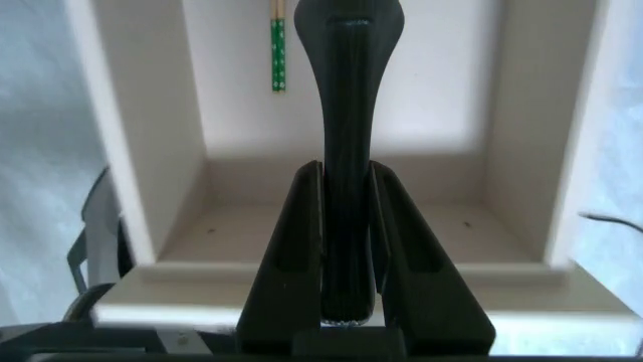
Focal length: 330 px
The 3D distance between the surface at [435, 153] and the surface at [456, 29] comes to 13.4 centimeters.
The 3D distance between the surface at [526, 83] and the surface at [400, 113] comes to 12.5 centimeters.
The 3D distance between the surface at [552, 142] and the surface at [409, 101] comes to 14.9 centimeters.
Out of the surface at [226, 37] and the surface at [552, 142], the one further from the camera is the surface at [226, 37].
